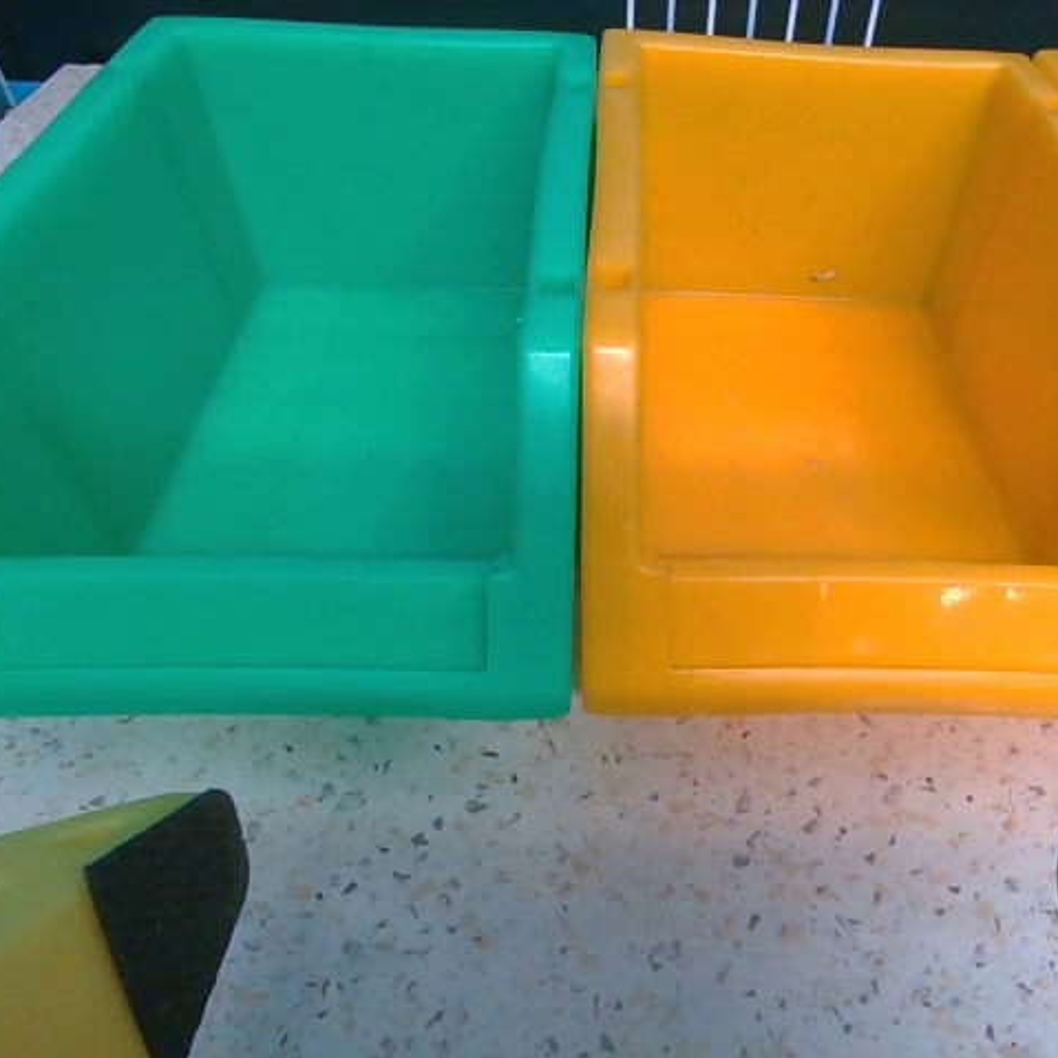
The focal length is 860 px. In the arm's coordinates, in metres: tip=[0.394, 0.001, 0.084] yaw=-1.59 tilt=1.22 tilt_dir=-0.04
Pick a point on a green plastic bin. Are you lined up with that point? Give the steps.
Green plastic bin: at (259, 314)
Going straight down, the gripper lands at: (630, 1020)
Offset right in the picture ≈ -0.124 m
Offset up in the picture ≈ 0.197 m
Picture right, in the arm's axes = (cos(yaw), sin(yaw)) = (cos(-1.59), sin(-1.59)) = (-0.019, -1.000)
Picture up, in the arm's axes = (-sin(yaw), cos(yaw)) = (1.000, -0.019)
Move = offset right × picture right + offset up × picture up = -0.124 × (-0.019, -1.000) + 0.197 × (1.000, -0.019) = (0.199, 0.120) m
New position = tip + move = (0.394, 0.001) + (0.199, 0.120) = (0.593, 0.121) m
Length of the move = √(0.199² + 0.120²) = 0.232 m
Lined up (within 0.02 m)? 0.232 ≥ 0.02, so no
